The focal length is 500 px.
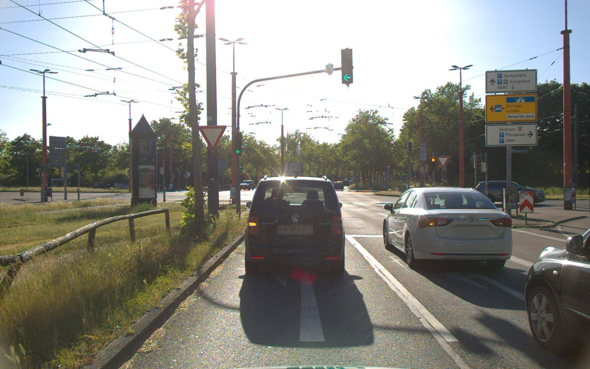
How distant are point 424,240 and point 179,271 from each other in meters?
4.19

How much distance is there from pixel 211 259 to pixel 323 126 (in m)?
28.0

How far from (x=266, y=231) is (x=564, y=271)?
15.1 ft

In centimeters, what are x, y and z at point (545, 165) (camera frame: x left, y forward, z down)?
(-3291, 6656, -207)

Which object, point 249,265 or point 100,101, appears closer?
point 249,265

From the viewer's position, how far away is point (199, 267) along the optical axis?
323 inches

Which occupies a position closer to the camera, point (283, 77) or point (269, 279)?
point (269, 279)

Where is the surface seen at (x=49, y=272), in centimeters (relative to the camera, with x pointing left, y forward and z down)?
(302, 598, 105)

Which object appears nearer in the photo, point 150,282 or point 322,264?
point 150,282

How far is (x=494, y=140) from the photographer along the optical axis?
22451 millimetres

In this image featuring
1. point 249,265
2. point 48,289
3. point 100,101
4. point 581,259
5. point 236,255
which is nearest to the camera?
point 581,259

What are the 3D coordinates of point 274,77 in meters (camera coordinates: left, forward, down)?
(0.92, 17.70, -3.52)

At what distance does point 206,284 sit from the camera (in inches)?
292

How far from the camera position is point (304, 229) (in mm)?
8040

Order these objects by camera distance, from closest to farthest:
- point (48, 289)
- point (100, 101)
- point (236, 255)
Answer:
point (48, 289)
point (236, 255)
point (100, 101)

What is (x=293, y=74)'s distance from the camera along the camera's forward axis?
692 inches

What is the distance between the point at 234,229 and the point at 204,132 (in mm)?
2827

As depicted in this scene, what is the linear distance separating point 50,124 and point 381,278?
166ft

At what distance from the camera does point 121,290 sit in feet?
19.8

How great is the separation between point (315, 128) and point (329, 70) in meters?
19.8

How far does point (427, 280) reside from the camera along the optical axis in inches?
315

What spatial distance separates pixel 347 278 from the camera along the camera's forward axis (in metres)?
8.04

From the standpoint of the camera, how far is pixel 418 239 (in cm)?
895
